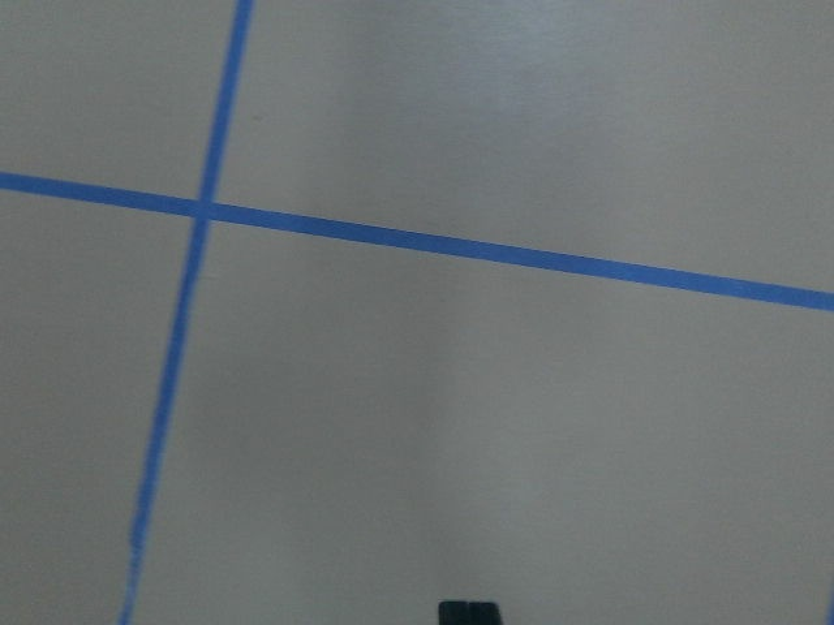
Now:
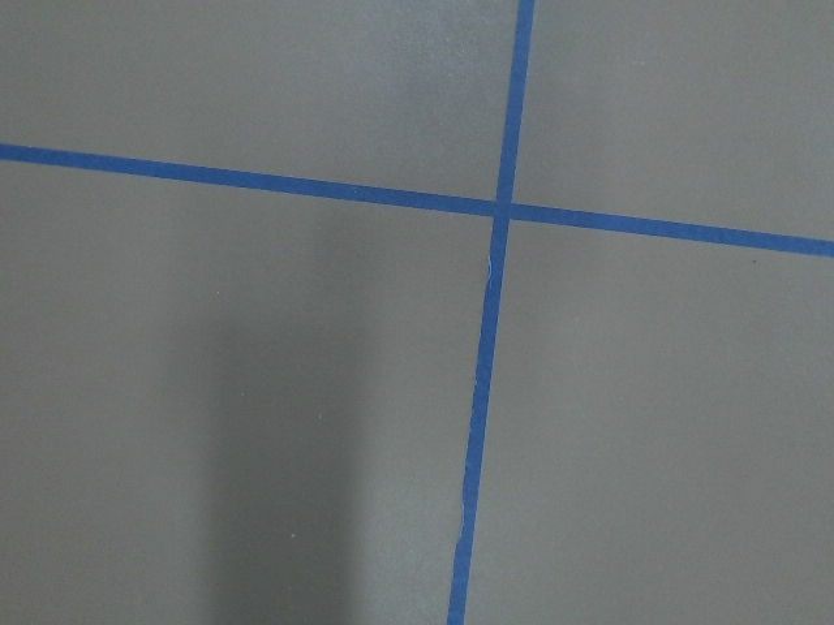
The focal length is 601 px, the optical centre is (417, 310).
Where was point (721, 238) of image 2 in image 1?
out of view
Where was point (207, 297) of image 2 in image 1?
[531, 392]
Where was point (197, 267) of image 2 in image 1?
[520, 359]
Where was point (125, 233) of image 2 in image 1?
[444, 319]
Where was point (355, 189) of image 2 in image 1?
[698, 278]
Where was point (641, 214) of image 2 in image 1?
out of view
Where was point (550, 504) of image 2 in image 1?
out of view
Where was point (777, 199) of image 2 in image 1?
out of view
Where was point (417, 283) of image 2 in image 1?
[762, 384]
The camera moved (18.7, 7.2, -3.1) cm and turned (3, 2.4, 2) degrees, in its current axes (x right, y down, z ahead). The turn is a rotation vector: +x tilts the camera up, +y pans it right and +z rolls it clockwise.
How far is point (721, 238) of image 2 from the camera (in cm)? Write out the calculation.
In image 1: out of view, so can't triangulate
Estimated depth ≈ 39.1 cm
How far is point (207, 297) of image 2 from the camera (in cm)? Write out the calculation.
In image 1: (531, 392)
Lens distortion: small
Corrected for the turn = (531, 392) rotated by (-3, -2.4, -2) degrees = (509, 420)
Shift in x = 509 - 207 = 302 px
Pixels from centre = 509 - 417 = 92 px
Depth = (focal length * move right - pixels from centre * move ahead) / shift = (601 * 18.7 - 92 * (-3.1)) / 302 = (11238.7 - (-285.2)) / 302 = 11523.9 / 302 = 38.2 cm
